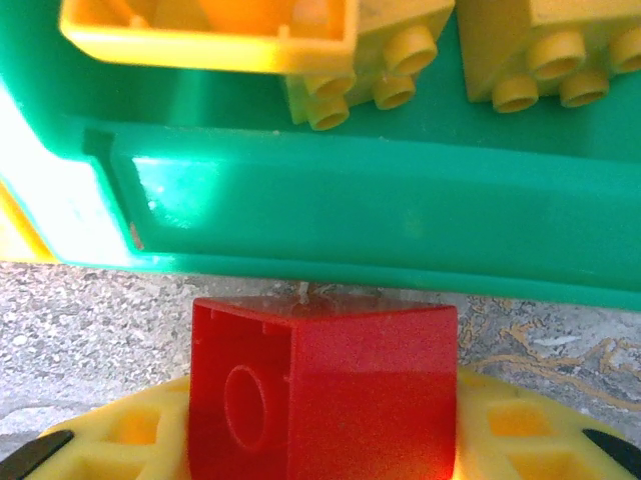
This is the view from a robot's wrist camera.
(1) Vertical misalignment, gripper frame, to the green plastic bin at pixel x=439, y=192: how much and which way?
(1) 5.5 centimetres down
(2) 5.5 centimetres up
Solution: 2
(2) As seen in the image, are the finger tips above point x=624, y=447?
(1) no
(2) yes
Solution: 2
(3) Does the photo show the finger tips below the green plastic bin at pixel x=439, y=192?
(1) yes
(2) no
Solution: 1
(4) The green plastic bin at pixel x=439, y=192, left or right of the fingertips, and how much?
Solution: 1.5 centimetres right
